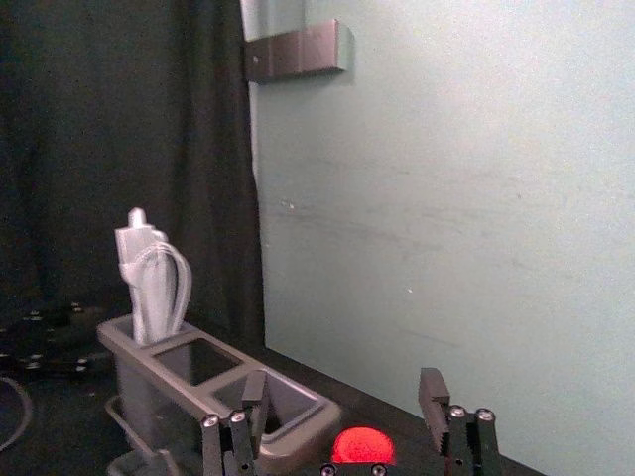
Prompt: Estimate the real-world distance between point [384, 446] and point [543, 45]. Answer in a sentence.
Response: The 3D distance between point [384, 446] and point [543, 45] comes to 24.7 inches.

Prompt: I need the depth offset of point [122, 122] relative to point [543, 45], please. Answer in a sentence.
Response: The depth of point [122, 122] minus the depth of point [543, 45] comes out to 10.6 inches.

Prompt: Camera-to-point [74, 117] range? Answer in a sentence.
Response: The scene depth at point [74, 117] is 31.3 inches.

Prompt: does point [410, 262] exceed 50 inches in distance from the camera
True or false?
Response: false

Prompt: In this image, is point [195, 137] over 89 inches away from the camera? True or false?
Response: false

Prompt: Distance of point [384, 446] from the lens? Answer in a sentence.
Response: In this image, the depth of point [384, 446] is roughly 8.0 inches.

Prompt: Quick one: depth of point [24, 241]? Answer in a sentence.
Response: The photo places point [24, 241] at a depth of 29.8 inches.

